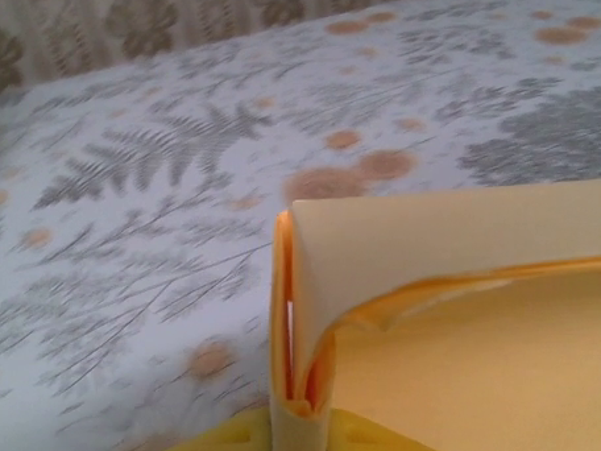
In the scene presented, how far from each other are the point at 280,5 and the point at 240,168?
295mm

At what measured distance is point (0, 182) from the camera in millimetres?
313

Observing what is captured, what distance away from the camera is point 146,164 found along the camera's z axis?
316 mm

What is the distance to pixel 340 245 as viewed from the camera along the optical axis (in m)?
0.071

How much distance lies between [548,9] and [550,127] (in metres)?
0.230

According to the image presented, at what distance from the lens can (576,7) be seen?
0.482 metres

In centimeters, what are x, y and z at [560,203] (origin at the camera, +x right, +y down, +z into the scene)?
(3.9, -0.3, 7.8)

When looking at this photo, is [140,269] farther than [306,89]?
No

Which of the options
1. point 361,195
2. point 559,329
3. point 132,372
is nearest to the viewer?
point 559,329

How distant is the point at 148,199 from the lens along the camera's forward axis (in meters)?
0.285

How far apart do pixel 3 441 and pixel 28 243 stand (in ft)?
0.385

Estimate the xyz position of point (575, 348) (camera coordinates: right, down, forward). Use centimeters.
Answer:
(5.5, 2.5, 10.3)

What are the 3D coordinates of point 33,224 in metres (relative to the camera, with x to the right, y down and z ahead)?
(-0.145, 0.000, 0.274)

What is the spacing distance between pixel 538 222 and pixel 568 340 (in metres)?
0.042

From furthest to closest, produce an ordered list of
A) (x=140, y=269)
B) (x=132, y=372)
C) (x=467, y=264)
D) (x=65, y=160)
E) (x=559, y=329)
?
(x=65, y=160) → (x=140, y=269) → (x=132, y=372) → (x=559, y=329) → (x=467, y=264)

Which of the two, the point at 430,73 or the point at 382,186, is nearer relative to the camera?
the point at 382,186

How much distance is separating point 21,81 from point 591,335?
19.82 inches

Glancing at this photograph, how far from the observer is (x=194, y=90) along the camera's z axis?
0.400 m

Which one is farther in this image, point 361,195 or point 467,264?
point 361,195

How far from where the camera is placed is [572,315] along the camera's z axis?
0.098m

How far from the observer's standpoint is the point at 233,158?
314 mm

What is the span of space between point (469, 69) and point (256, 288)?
10.44 inches

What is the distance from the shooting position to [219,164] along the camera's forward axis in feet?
1.015
